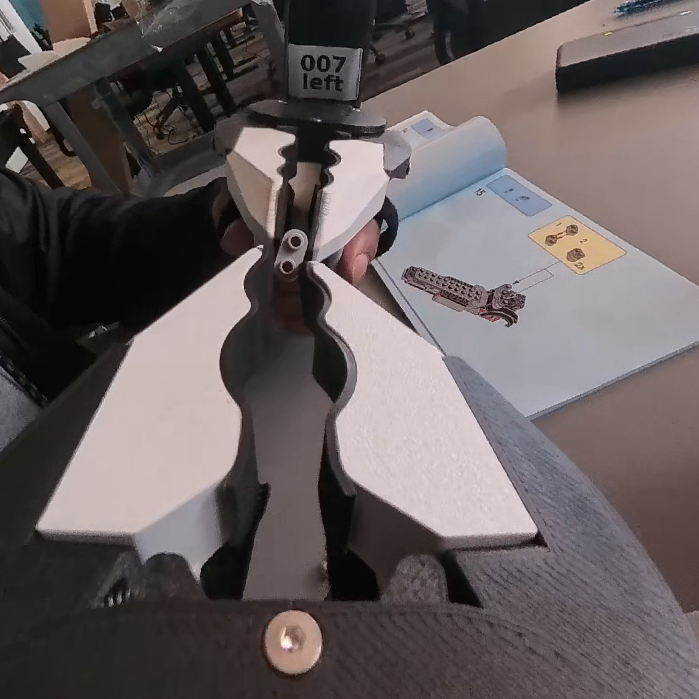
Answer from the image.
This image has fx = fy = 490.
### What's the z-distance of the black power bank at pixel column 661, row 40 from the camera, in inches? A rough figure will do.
Approximately 15 inches

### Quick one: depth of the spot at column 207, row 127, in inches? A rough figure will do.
Approximately 98 inches

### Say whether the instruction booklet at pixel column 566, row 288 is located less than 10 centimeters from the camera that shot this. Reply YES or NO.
NO

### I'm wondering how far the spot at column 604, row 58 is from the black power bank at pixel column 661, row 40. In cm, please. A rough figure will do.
Approximately 4 centimeters

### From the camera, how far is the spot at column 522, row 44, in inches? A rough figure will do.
Approximately 21 inches

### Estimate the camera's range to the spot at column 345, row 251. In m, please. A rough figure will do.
Approximately 0.21 meters

